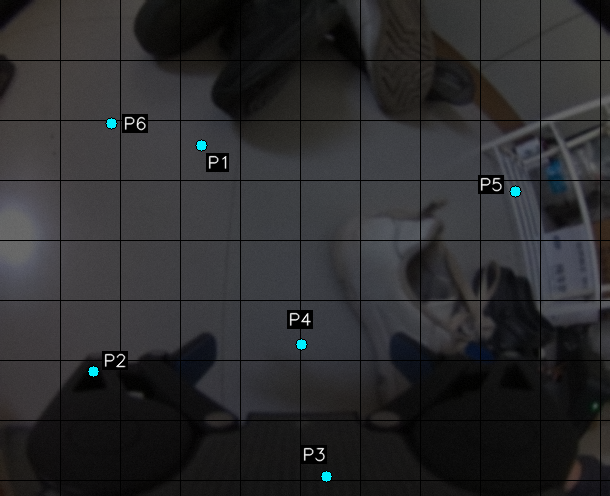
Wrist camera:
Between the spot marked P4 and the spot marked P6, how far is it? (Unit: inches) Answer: Taking depth into account, the spot marked P6 and the spot marked P4 are 12.6 in apart.
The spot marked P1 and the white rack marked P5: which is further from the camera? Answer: Ranking the spot marked P1 and the white rack marked P5 by depth, the farther comes out as the white rack marked P5.
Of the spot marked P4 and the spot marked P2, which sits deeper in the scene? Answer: Of the spot marked P4 and the spot marked P2, the more distant from the viewpoint is the spot marked P4.
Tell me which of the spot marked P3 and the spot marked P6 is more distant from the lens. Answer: Checking the spot marked P3 against the spot marked P6, the farther from the camera turns out to be the spot marked P6.
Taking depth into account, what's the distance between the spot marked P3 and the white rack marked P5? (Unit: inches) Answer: Measured in 3D, the distance from the spot marked P3 to the white rack marked P5 is 33.2 in.
